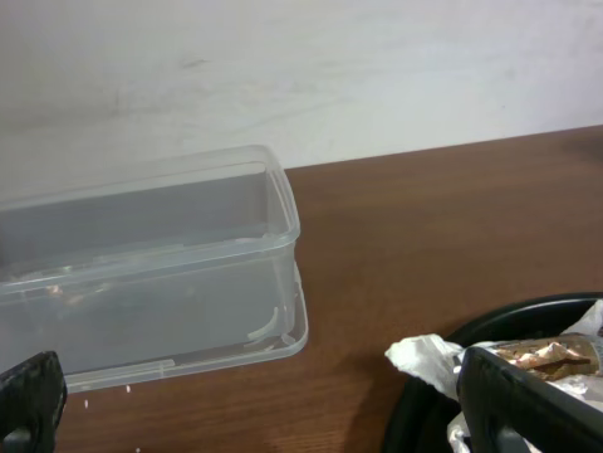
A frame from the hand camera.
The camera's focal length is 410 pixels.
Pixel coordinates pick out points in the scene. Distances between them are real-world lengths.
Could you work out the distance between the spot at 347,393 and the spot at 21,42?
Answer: 55.1 centimeters
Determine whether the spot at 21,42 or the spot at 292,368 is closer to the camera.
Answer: the spot at 292,368
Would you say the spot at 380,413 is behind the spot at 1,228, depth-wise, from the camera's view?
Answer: no
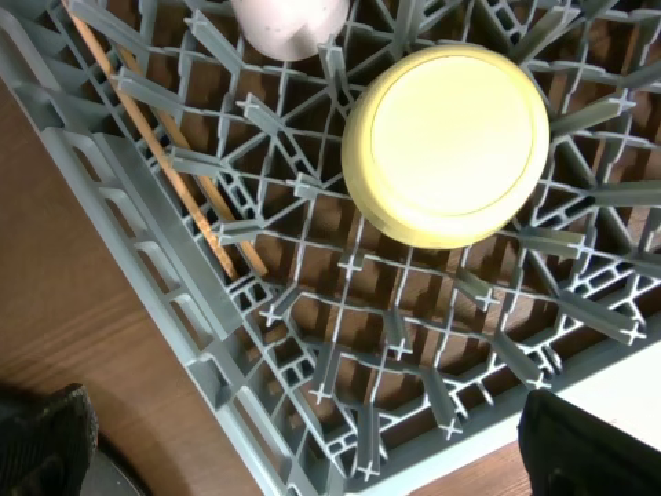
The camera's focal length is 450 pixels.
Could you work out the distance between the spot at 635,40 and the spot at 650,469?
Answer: 33.5 centimeters
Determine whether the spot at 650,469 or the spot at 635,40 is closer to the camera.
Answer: the spot at 650,469
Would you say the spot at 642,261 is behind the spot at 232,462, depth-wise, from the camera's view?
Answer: no
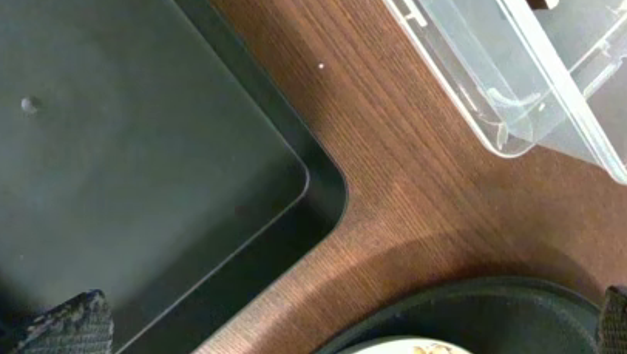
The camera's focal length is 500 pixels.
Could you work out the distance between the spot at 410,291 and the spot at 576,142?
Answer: 14.7 centimeters
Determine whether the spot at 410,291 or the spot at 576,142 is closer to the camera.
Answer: the spot at 576,142
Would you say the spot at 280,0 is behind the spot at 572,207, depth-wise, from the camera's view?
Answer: no
